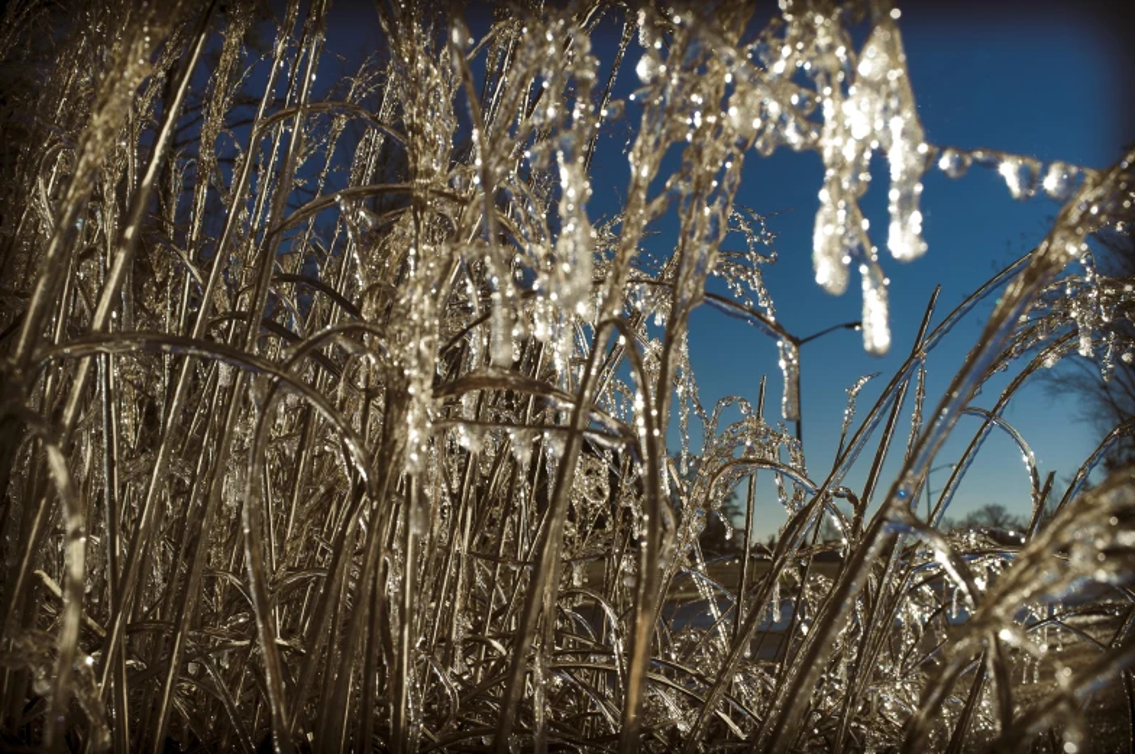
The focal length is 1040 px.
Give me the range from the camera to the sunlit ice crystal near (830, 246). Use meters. 0.445 m.
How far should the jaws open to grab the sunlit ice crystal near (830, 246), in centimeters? roughly 1.4 cm
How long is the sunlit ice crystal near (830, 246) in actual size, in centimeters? About 4.5 cm.
